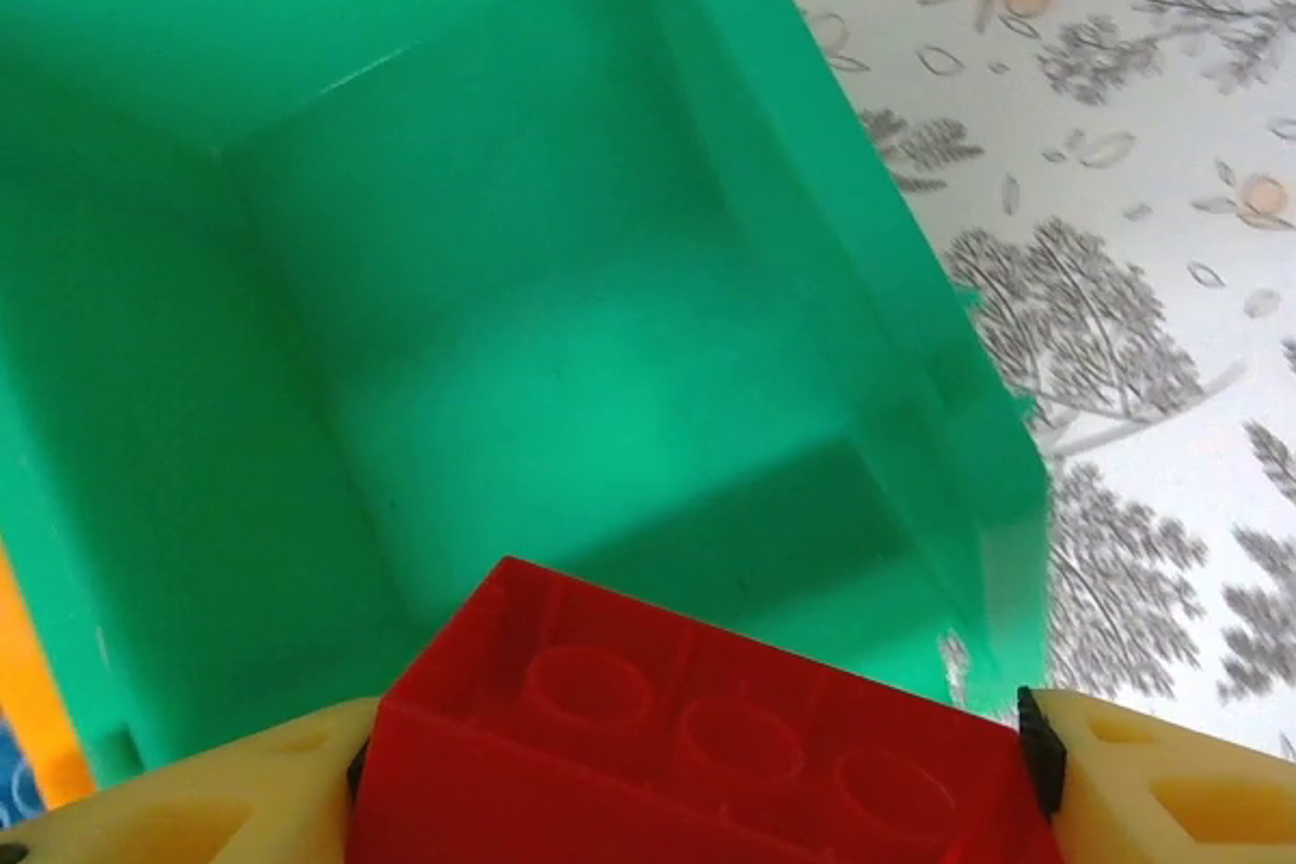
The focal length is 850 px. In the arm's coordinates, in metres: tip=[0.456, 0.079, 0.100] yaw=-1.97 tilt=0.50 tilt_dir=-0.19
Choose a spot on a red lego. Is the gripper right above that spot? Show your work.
Red lego: at (692, 757)
Spot straight below the gripper: (708, 741)
Gap right in the picture ≈ 0.000 m
Gap up in the picture ≈ 0.005 m
Picture right, in the arm's axes = (cos(yaw), sin(yaw)) = (cos(-1.97), sin(-1.97)) = (-0.389, -0.921)
Picture up, in the arm's axes = (-sin(yaw), cos(yaw)) = (0.921, -0.389)
Move = gap right × picture right + gap up × picture up = 0.000 × (-0.389, -0.921) + 0.005 × (0.921, -0.389) = (0.005, -0.002) m
New position = tip + move = (0.456, 0.079) + (0.005, -0.002) = (0.461, 0.077) m
Distance to move = √(0.005² + (-0.002)²) = 0.005 m
Lined up (within 0.02 m)? 0.005 < 0.02, so yes
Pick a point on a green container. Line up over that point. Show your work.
Green container: at (543, 335)
Spot straight below the gripper: (708, 741)
Gap right in the picture ≈ -0.042 m
Gap up in the picture ≈ 0.059 m
Picture right, in the arm's axes = (cos(yaw), sin(yaw)) = (cos(-1.97), sin(-1.97)) = (-0.389, -0.921)
Picture up, in the arm's axes = (-sin(yaw), cos(yaw)) = (0.921, -0.389)
Move = gap right × picture right + gap up × picture up = -0.042 × (-0.389, -0.921) + 0.059 × (0.921, -0.389) = (0.071, 0.016) m
New position = tip + move = (0.456, 0.079) + (0.071, 0.016) = (0.527, 0.095) m
Distance to move = √(0.071² + 0.016²) = 0.073 m
Lined up before the move (within 0.02 m)? 0.073 ≥ 0.02, so no
